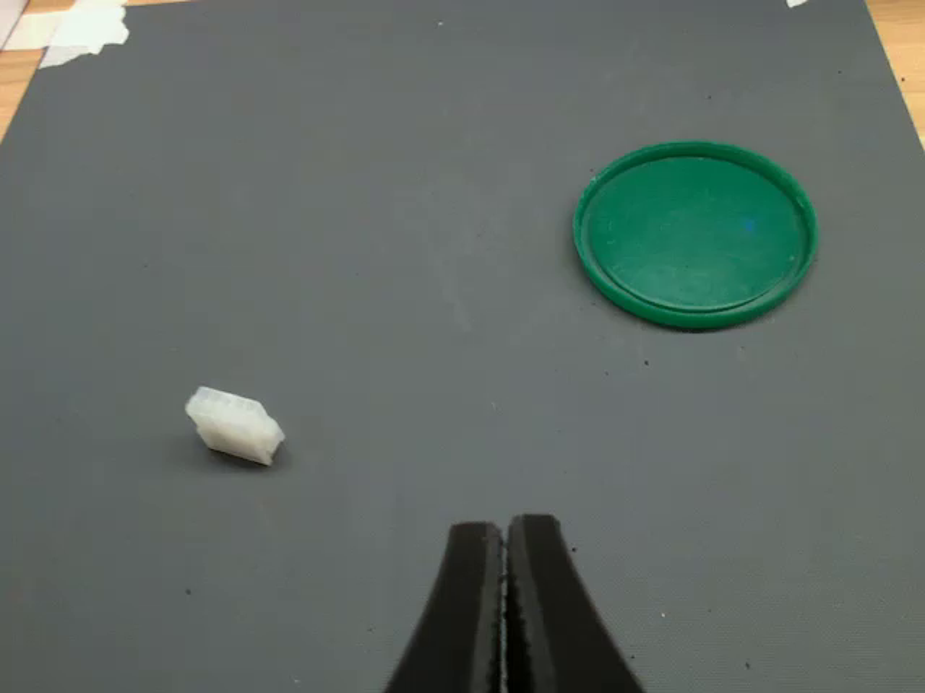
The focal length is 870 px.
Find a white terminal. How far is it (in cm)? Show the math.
Pixel: (234, 425)
Edge pixels: (185, 410), (283, 440)
Apparent size = sqrt((283 - 185)^2 + (440 - 410)^2) = 102 px
Actual size ≈ 3.3 cm
Distance from the camera = focal length * actual size / apparent size = 870 * 3.3 / 102 = 28.1 cm
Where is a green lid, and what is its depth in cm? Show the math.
Pixel: (695, 231)
Edge pixels: (573, 236), (817, 236)
Apparent size = 817 - 573 = 244 px
Actual size ≈ 8.7 cm
Distance from the camera = focal length * actual size / apparent size = 870 * 8.7 / 244 = 31.0 cm
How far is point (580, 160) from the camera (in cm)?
36.3
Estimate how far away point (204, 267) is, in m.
0.355
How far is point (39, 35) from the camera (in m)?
0.469
